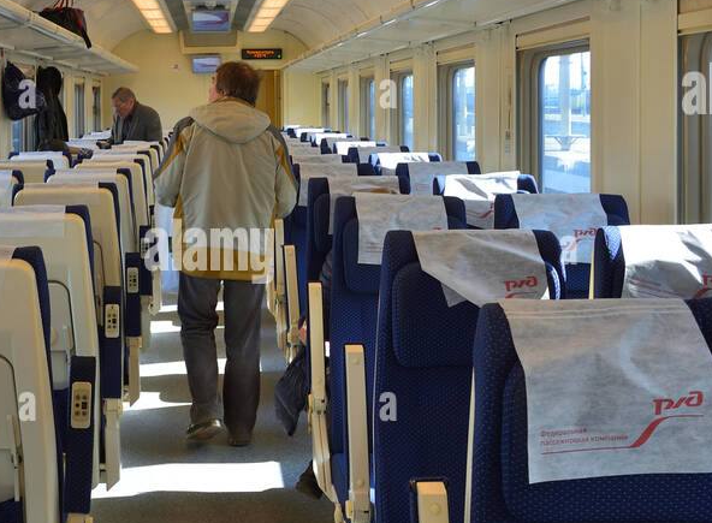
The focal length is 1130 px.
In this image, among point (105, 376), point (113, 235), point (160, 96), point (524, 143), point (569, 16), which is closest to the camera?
point (105, 376)

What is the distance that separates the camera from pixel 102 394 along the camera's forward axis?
4.81 meters

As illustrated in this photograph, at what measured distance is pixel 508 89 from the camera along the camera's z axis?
11.1 meters

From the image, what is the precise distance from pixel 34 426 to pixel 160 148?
34.7 feet

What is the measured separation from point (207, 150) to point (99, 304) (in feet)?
3.76

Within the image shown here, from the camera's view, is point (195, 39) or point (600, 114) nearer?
point (600, 114)

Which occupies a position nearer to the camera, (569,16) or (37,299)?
(37,299)

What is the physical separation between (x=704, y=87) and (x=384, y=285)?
446cm

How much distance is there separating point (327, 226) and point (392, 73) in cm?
1309

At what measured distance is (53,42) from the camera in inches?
495

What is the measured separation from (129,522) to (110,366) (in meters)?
0.72

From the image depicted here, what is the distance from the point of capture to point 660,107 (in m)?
7.46

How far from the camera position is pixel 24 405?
293 cm

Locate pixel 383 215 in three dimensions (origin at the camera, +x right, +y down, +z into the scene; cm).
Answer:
(11, -19, 471)

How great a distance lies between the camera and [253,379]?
20.5 feet

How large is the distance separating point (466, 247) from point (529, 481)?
1384 millimetres

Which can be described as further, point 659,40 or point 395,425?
point 659,40

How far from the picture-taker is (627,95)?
7.93m

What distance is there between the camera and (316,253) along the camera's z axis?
5.79m

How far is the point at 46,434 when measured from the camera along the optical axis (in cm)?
296

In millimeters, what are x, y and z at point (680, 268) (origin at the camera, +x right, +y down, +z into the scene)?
(905, 24, 3348)

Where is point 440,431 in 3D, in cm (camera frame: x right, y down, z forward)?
(24, 48, 327)

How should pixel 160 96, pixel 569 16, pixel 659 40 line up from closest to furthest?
1. pixel 659 40
2. pixel 569 16
3. pixel 160 96
